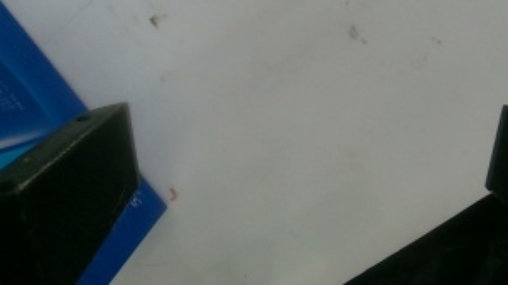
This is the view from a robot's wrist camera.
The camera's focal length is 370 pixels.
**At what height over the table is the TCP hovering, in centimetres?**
I'd estimate 15.9 cm.

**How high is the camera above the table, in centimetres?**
The camera is at 26.9 cm.

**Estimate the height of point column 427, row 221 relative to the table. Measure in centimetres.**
Its height is 0.0 cm.

